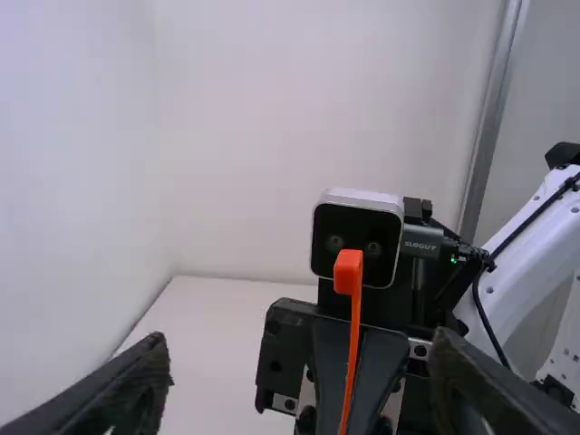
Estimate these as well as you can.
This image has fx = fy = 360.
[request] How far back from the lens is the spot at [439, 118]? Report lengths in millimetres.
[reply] 854
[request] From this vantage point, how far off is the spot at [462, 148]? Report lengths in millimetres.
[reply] 875
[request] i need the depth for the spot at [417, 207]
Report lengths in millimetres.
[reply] 180
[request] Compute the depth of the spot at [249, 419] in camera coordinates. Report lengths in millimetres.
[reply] 580
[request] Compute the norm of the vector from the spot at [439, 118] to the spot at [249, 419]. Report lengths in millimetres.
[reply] 765
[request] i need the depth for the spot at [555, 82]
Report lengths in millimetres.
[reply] 781
